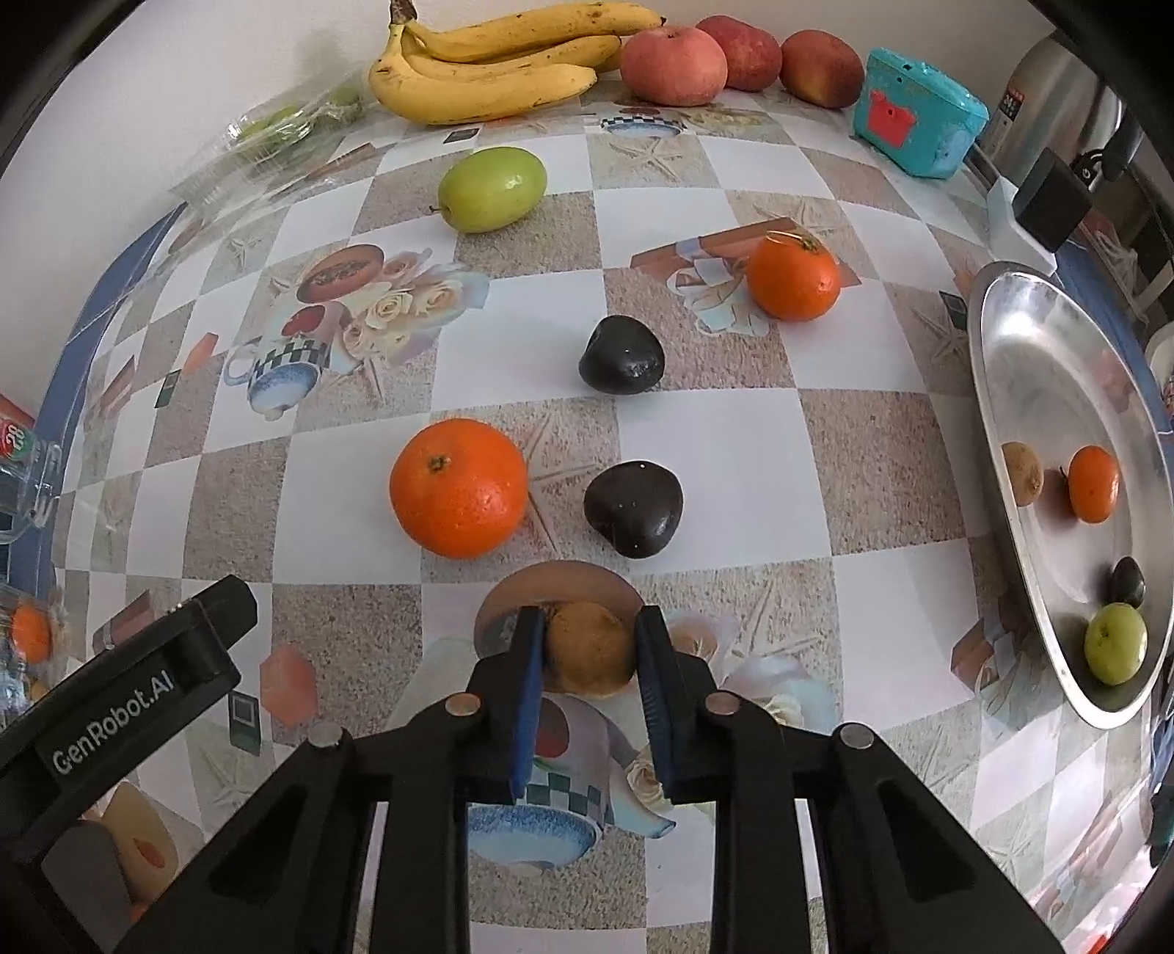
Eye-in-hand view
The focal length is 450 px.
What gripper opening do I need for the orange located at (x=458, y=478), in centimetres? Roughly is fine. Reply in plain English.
In reality, the orange located at (x=458, y=478) is 4 cm wide.
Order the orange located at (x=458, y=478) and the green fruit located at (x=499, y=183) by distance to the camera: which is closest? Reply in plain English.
Between the orange located at (x=458, y=478) and the green fruit located at (x=499, y=183), the one more in the foreground is the orange.
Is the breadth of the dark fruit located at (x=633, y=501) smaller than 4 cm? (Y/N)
Y
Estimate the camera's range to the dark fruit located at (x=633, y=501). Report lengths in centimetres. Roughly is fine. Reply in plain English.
From the viewpoint of this photo, the dark fruit located at (x=633, y=501) is 12 cm away.
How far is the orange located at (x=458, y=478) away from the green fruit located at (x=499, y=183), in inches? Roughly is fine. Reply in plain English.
From the orange located at (x=458, y=478) to the green fruit located at (x=499, y=183) it is 5 in.
